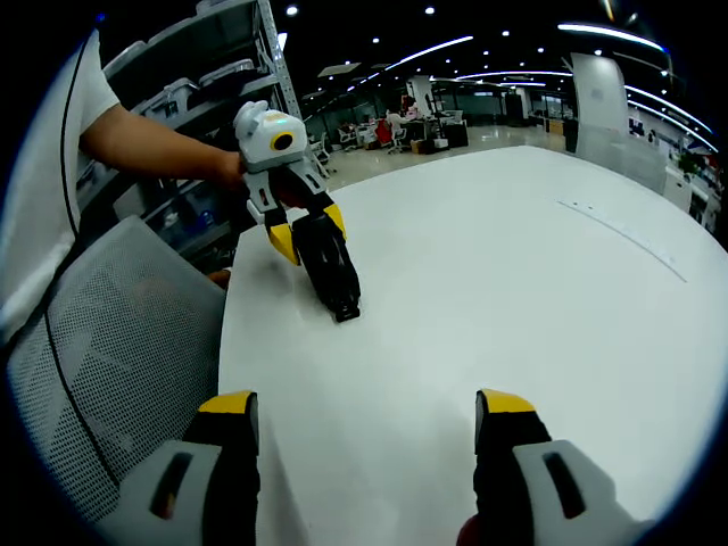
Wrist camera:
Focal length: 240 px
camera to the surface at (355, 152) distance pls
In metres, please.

5.229 m

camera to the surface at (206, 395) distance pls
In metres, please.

0.191 m

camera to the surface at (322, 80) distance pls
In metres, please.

4.273 m

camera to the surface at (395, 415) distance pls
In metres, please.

0.145 m

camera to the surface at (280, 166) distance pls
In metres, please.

0.266 m

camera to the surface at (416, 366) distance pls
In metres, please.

0.172 m

